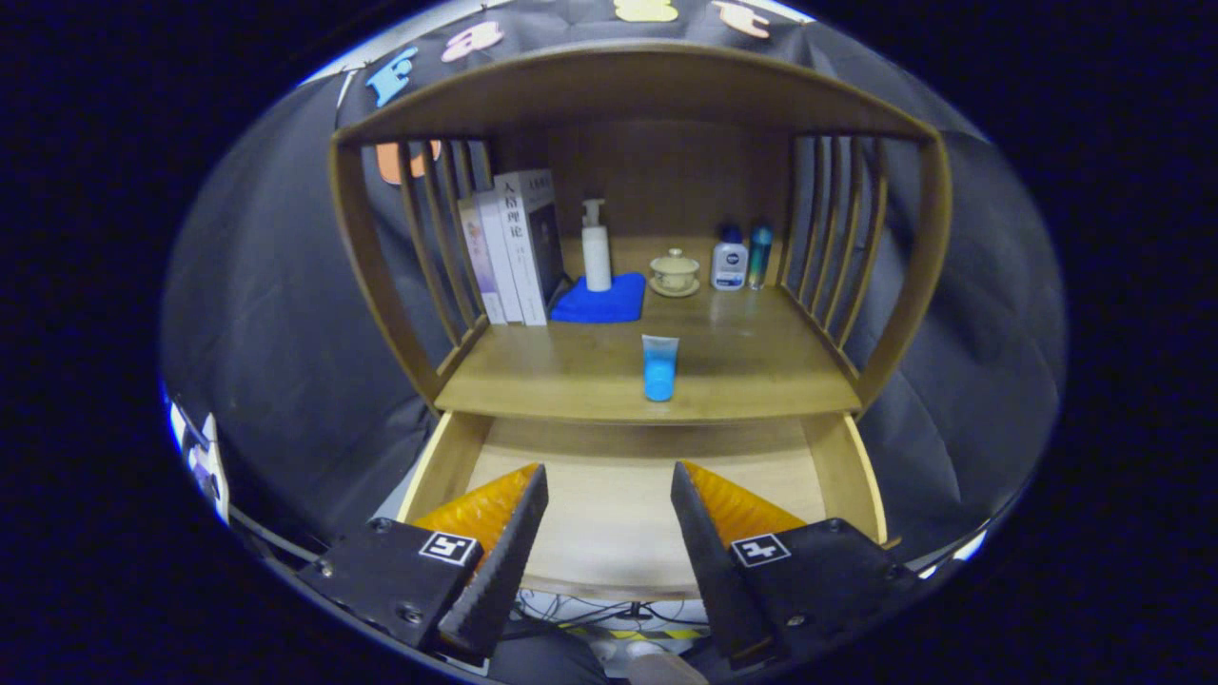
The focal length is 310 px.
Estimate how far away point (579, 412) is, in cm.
32.2
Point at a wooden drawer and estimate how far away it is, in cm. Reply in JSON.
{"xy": [837, 467], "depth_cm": 27.7}
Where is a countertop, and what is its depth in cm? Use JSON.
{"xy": [761, 366], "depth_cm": 36.4}
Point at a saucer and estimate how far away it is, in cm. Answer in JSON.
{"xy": [685, 292], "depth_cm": 51.4}
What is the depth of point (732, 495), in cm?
10.3
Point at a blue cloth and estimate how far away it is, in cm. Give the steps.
Pixel: (601, 300)
Edges: (557, 302), (643, 296)
Size in pixels = √((643 - 557)² + (302 - 296)²) = 86 px
True size ≈ 14.3 cm
Distance from the camera = focal length · true size / size in pixels = 310 · 14.3 / 86 = 51.5 cm
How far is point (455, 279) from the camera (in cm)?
39.2
